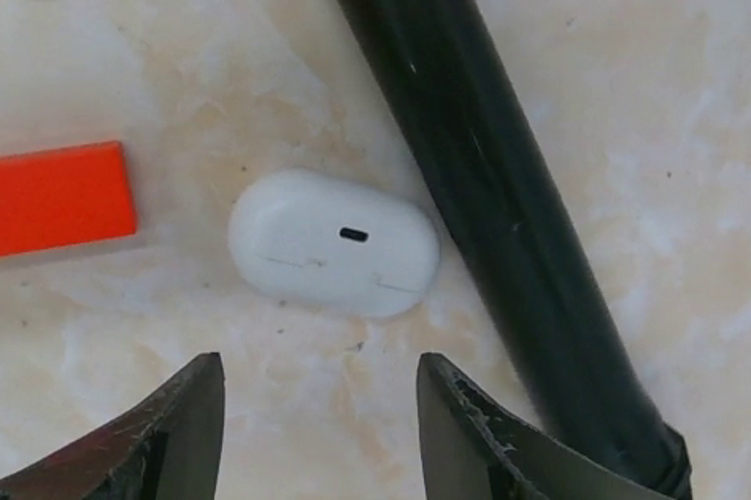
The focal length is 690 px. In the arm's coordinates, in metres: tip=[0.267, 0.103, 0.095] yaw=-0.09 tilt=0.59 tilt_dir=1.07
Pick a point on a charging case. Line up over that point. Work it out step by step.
Charging case: pixel (335, 246)
Spot straight below the gripper: (271, 286)
Offset right in the image ≈ 0.018 m
Offset up in the image ≈ 0.012 m
Image right, in the arm's axes = (cos(yaw), sin(yaw)) = (cos(-0.09), sin(-0.09)) = (0.996, -0.090)
Image up, in the arm's axes = (-sin(yaw), cos(yaw)) = (0.090, 0.996)
Move = offset right × image right + offset up × image up = 0.018 × (0.996, -0.090) + 0.012 × (0.090, 0.996) = (0.019, 0.010) m
Goal = tip + move = (0.267, 0.103) + (0.019, 0.010) = (0.286, 0.113) m
Distance to move = √(0.019² + 0.010²) = 0.021 m
Already lined up (within 0.02 m)? 0.021 ≥ 0.02, so no
